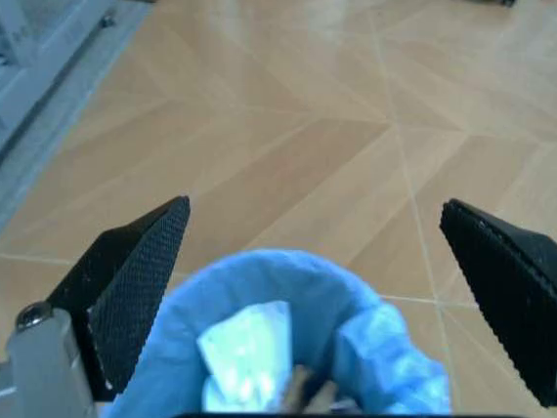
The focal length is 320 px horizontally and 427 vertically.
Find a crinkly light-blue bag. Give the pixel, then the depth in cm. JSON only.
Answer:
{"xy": [302, 285], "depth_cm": 31.5}

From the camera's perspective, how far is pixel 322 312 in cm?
31.2

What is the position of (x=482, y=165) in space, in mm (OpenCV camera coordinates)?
(510, -82, 768)

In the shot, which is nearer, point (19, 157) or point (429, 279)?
point (429, 279)

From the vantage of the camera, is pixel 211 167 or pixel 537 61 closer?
pixel 211 167

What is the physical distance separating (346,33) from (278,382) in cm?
101.7

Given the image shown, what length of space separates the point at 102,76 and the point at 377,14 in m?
0.986

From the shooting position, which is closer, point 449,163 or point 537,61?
point 449,163

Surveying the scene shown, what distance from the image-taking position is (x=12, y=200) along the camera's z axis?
65.1 centimetres

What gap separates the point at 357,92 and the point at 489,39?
0.649m

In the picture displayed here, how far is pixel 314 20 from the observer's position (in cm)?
115.7

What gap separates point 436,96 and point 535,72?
1.389 ft

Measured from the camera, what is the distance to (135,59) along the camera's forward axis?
37.49 inches

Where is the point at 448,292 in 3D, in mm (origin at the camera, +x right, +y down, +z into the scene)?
(317, 117, 578)

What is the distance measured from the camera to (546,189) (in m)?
0.733

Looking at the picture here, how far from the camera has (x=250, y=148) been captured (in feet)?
2.503

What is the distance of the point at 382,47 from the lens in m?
1.067

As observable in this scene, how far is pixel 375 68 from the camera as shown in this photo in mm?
990
